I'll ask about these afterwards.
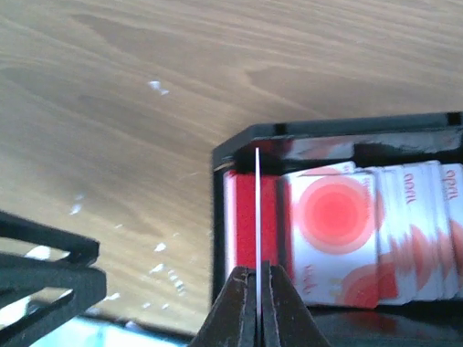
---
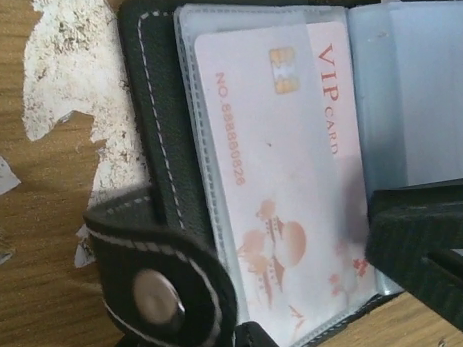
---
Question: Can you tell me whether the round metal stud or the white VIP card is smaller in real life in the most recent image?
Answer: round metal stud

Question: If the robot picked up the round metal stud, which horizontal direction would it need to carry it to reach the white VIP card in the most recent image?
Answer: right

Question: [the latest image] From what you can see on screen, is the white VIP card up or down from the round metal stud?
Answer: up

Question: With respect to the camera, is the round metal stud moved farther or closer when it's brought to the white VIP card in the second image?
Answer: farther

